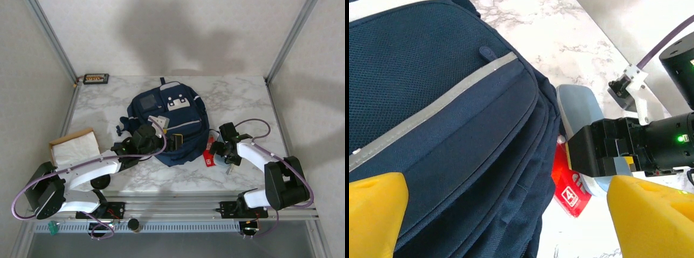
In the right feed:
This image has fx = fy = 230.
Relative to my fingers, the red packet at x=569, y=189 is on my right.
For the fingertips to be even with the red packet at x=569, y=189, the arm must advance 0.154 m.
